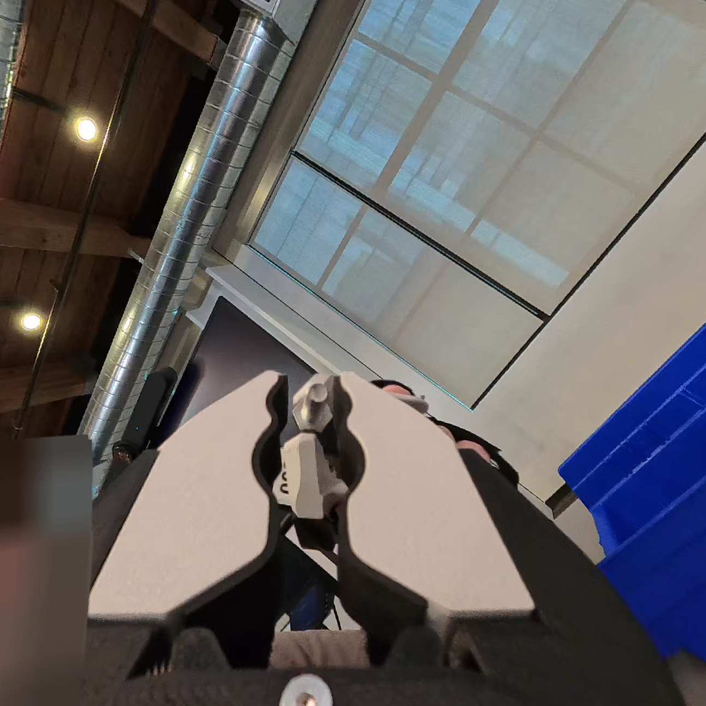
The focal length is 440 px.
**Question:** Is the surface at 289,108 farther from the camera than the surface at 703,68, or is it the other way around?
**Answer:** the surface at 289,108

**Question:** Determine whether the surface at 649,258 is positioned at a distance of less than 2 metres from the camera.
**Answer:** nope

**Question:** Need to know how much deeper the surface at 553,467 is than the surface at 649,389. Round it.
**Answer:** 2.3 metres

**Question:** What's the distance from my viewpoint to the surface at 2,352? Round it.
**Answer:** 2.8 metres

